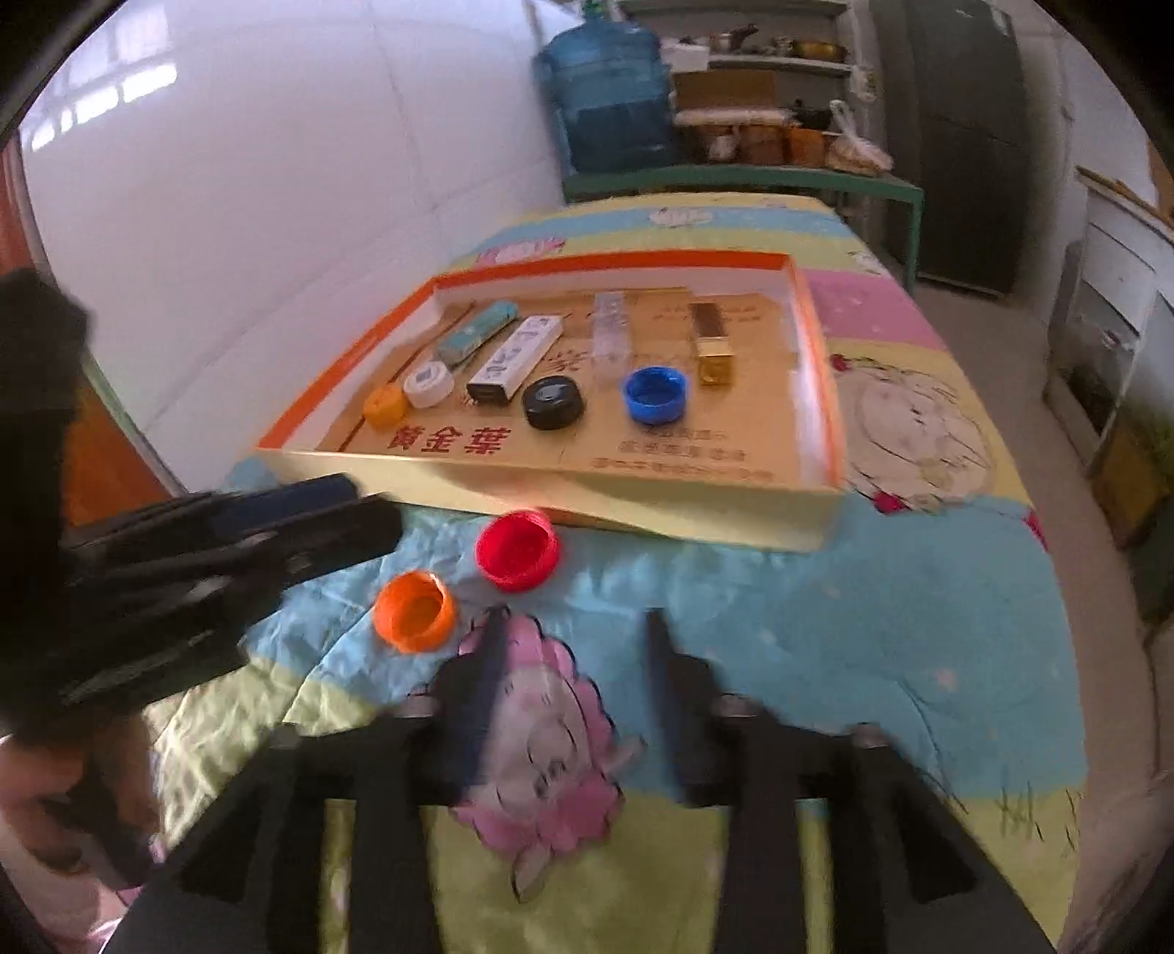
Prompt: in this photo, which way does the shallow orange-rimmed cardboard tray located at (x=752, y=465) have to slide to end up at the red cap located at (x=515, y=551): right or left?
Response: left

Prompt: Is the red cap located at (x=515, y=551) less than 1 cm wide? Answer yes or no.
Response: no

Prompt: Toward the shallow orange-rimmed cardboard tray located at (x=752, y=465) in the image: is the orange cap located at (x=413, y=614) moved up or down?
Response: up

